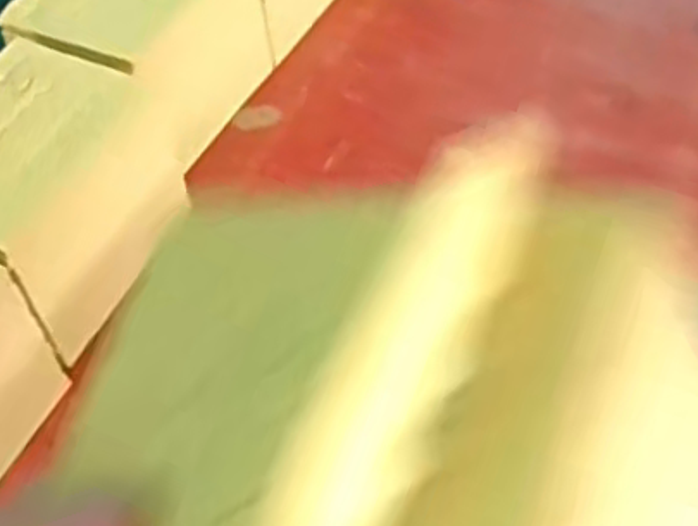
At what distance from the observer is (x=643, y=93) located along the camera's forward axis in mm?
795

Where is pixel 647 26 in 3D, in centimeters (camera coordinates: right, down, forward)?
(26.5, -21.0, 86.0)

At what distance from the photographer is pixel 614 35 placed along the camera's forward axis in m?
0.855

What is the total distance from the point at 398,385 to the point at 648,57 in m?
0.742

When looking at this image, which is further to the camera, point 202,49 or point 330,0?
point 330,0

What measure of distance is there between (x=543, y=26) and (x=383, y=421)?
0.769m

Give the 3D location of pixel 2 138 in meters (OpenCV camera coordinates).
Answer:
(-0.218, -0.078, 0.613)

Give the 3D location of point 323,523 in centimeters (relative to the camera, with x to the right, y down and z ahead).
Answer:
(-0.4, 4.0, 14.8)

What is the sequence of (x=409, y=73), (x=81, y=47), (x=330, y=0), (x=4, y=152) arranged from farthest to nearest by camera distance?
(x=330, y=0)
(x=409, y=73)
(x=81, y=47)
(x=4, y=152)

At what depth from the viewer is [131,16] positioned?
683 mm

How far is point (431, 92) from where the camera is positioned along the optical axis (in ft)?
2.612

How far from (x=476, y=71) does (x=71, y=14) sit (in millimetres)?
331

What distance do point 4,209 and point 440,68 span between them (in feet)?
1.262

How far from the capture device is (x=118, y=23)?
0.684 metres

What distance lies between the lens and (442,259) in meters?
0.163

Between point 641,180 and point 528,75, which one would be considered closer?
point 641,180

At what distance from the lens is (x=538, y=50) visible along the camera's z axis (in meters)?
0.841

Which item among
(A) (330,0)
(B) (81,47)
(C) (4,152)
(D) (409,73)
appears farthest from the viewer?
(A) (330,0)

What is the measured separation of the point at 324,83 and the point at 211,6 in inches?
4.57

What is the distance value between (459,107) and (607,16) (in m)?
0.194

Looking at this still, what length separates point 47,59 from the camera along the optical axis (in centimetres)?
64.7

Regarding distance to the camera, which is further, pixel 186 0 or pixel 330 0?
pixel 330 0

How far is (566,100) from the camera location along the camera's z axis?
2.584 ft
